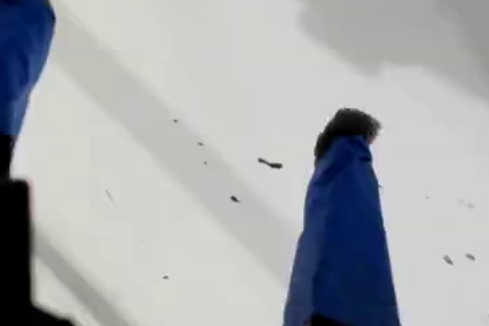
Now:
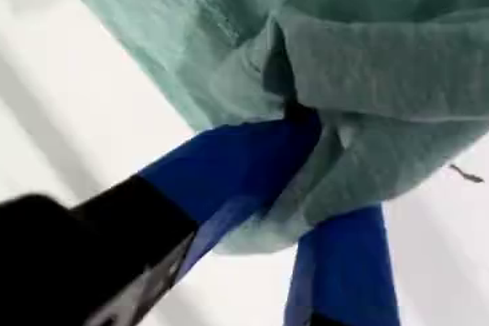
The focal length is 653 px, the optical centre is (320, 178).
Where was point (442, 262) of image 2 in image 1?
[270, 232]
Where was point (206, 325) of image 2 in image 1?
out of view
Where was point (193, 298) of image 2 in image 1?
out of view
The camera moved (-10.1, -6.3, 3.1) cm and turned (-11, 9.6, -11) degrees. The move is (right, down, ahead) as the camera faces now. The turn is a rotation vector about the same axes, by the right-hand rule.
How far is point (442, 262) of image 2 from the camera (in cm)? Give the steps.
Same point in image 1: (270, 232)
Lens distortion: small
Corrected for the turn = (270, 232) rotated by (11, -9.6, 11) degrees = (160, 85)
Disparity in x = 160 - 442 = -282 px
Pixels from centre = 160 - 320 = -160 px
Depth = (focal length * move right - pixels from centre * move ahead) / disparity = (653 * (-10.1) - (-160) * 3.1) / (-282) = (-6595.3 - (-496)) / (-282) = -6099.3 / (-282) = 21.6 cm
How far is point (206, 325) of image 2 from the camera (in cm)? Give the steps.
Same point in image 1: out of view, so can't triangulate
Depth by eye ~ 32.5 cm
